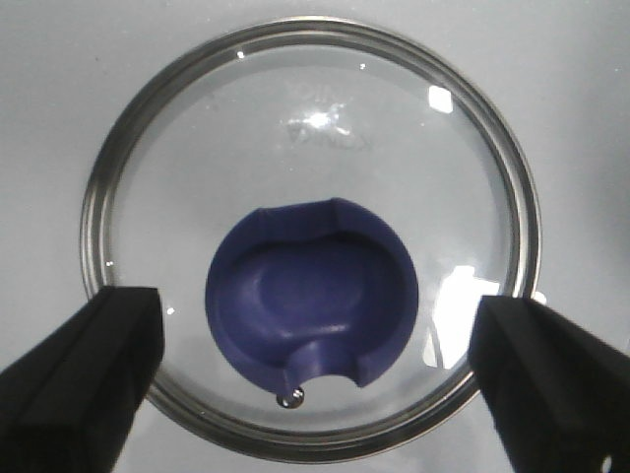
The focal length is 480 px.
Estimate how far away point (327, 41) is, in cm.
17.6
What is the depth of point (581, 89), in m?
0.183
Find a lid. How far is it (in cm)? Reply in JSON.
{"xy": [293, 110], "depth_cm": 18.2}
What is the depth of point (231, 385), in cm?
20.1
